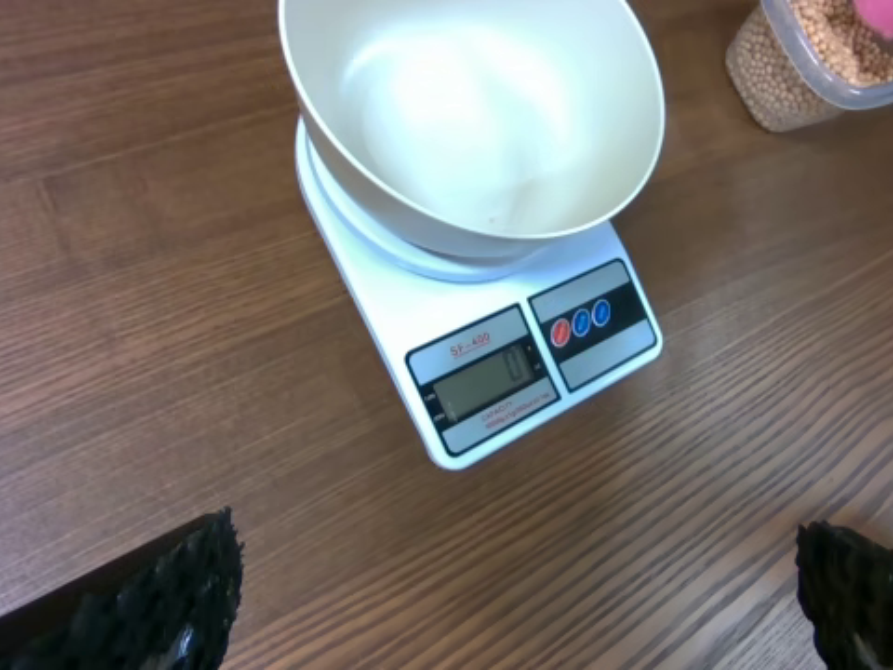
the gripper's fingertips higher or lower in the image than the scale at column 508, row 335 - Lower.
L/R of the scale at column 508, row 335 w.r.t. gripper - Left.
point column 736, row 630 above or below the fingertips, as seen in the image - Below.
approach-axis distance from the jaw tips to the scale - 20.6 cm.
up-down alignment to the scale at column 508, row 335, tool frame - Down 6.3 cm.
